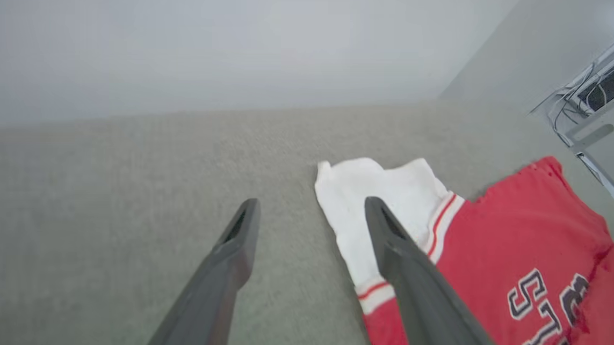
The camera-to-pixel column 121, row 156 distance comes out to two hundred forty-six millimetres.
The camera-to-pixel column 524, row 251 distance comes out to two hundred ninety millimetres.
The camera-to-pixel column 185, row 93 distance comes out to four hundred eighteen millimetres.
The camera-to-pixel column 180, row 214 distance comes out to two hundred twenty-three millimetres.
